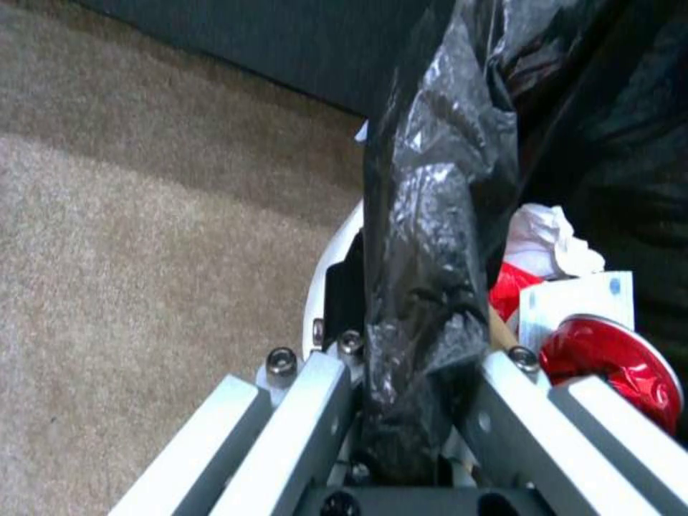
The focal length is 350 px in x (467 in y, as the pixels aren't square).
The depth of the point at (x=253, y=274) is 41.2 centimetres.
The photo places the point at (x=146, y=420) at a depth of 33.8 centimetres.
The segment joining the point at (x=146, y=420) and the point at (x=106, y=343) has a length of 7.0 centimetres.
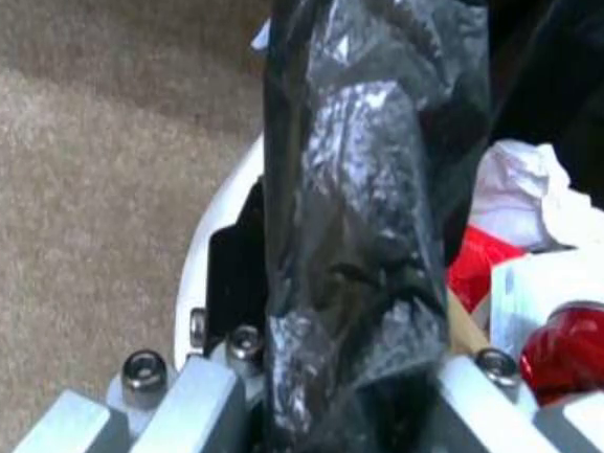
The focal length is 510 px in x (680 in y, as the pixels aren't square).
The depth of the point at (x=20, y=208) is 35.8 centimetres.
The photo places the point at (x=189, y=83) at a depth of 44.6 centimetres.
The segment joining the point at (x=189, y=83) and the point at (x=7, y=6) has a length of 15.7 centimetres.
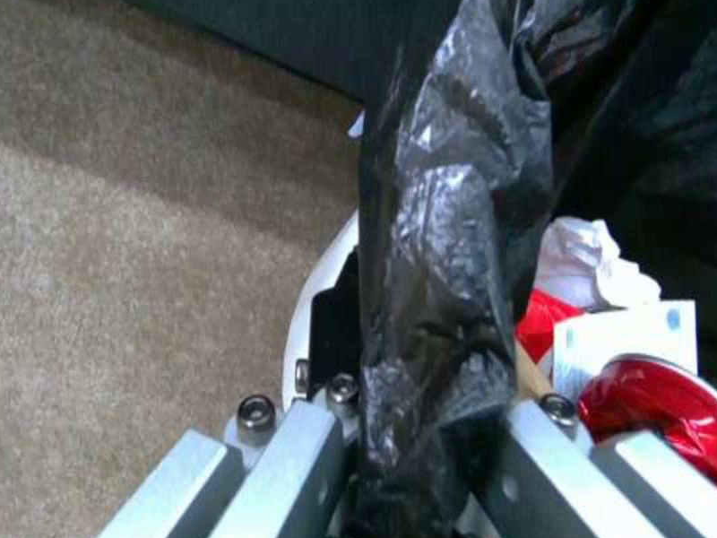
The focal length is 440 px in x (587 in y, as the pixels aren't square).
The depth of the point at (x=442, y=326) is 8.0 centimetres.
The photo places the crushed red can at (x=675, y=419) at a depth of 15.1 centimetres.
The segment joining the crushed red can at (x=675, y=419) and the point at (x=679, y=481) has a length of 9.2 centimetres.
